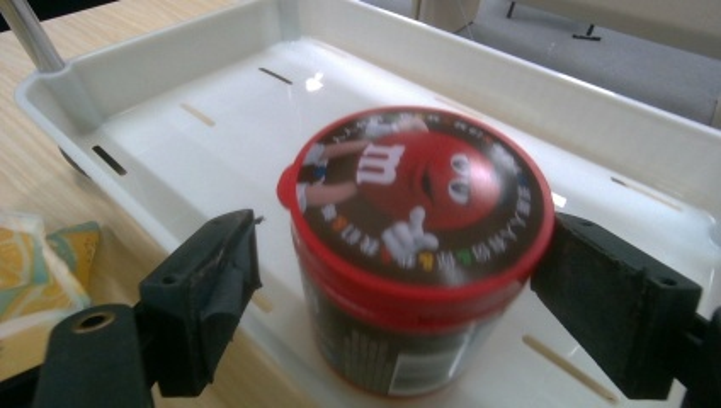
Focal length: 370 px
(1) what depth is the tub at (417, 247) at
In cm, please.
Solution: About 8.3 cm
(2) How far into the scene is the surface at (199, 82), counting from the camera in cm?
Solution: About 25.5 cm
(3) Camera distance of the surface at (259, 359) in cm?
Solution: About 17.2 cm
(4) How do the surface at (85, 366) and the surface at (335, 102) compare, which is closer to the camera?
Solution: The surface at (85, 366)
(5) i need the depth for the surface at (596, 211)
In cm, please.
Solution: About 19.2 cm
